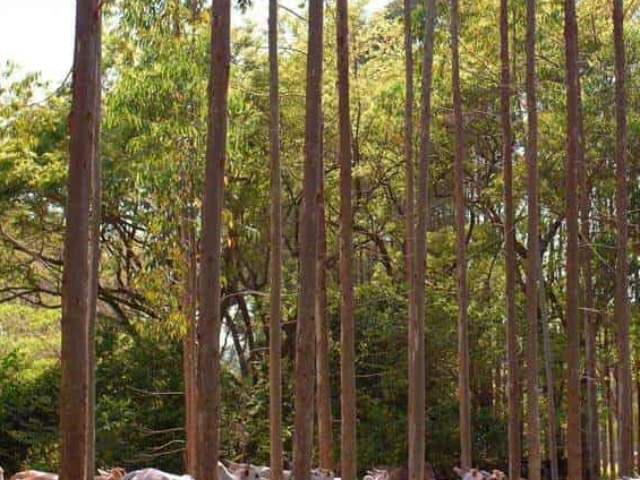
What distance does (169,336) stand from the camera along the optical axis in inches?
980

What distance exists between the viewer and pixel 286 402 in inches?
1097

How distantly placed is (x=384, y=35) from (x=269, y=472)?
1287cm

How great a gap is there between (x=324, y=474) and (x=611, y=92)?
1117cm

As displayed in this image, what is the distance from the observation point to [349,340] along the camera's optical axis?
15.2m

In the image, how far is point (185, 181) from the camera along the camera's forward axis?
18815 millimetres

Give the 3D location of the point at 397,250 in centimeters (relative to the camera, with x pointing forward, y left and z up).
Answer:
(2982, -200, -28)

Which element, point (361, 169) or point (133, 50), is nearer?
point (133, 50)

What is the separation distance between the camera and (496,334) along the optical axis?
87.4 ft

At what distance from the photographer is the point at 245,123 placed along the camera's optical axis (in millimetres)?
20228

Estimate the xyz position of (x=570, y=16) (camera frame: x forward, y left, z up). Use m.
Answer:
(17.83, -3.92, 3.52)

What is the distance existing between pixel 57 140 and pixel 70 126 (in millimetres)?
13689

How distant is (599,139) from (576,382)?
300 inches

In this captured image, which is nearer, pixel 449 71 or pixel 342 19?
pixel 342 19

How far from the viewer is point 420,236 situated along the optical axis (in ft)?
56.0

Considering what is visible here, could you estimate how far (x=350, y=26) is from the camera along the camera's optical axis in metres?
27.4

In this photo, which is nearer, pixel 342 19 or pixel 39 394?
pixel 342 19

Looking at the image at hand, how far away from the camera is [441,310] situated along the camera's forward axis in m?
26.5

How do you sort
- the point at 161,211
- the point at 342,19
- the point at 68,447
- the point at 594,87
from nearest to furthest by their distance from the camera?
the point at 68,447
the point at 342,19
the point at 161,211
the point at 594,87

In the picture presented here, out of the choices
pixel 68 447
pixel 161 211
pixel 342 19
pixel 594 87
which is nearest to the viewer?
pixel 68 447

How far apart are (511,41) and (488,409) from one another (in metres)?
9.33

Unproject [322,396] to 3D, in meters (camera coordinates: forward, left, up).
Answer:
(16.63, -0.04, -2.27)

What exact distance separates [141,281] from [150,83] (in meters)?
5.47
